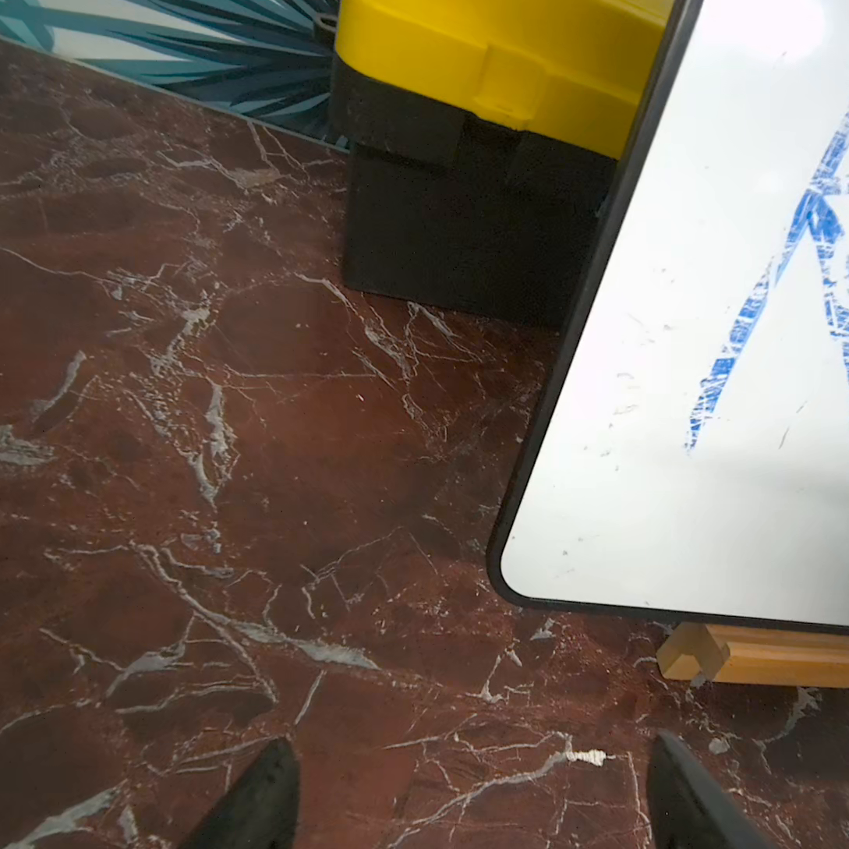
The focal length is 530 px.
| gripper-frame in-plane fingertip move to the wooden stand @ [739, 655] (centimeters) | right by 12 and down by 9 |
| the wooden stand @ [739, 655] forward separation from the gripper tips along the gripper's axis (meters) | 0.11 |
